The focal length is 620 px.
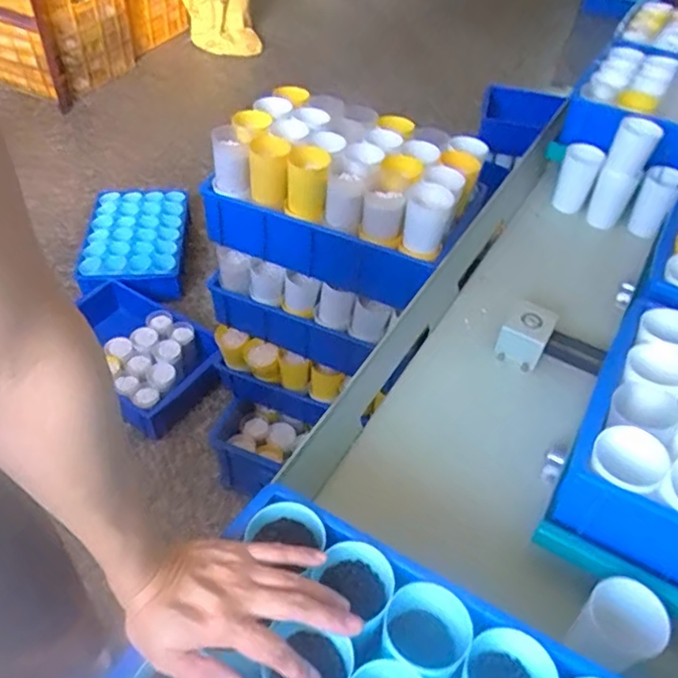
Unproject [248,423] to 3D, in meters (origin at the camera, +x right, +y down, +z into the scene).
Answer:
(-0.192, 0.179, 1.311)

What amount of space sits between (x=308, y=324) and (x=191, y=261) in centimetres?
96.0

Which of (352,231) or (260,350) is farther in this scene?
(260,350)

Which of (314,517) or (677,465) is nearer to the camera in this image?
(314,517)

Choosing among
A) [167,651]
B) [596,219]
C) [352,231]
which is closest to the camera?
[167,651]

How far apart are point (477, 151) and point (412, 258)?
0.272 metres

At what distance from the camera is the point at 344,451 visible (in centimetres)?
106.2

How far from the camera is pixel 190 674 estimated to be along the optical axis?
16.06 inches

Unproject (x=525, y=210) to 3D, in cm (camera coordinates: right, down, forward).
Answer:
(36.5, -25.2, 120.8)

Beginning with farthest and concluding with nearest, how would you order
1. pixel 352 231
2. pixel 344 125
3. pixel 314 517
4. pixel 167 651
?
1. pixel 344 125
2. pixel 352 231
3. pixel 314 517
4. pixel 167 651

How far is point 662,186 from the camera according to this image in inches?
42.91

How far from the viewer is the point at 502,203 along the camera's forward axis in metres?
1.247

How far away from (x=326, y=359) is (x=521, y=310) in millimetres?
367

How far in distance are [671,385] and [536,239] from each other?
62.1 cm

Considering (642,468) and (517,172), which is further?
(517,172)

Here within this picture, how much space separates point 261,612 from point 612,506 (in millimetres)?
330

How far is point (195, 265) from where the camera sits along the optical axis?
74.69 inches

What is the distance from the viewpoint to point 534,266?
4.041 feet

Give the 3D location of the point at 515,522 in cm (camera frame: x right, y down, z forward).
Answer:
(26.8, 27.8, 93.4)

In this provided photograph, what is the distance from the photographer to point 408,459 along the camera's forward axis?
1047 millimetres

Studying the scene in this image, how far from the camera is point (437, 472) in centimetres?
102.1

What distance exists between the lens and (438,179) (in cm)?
90.7

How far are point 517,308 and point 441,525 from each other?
374mm
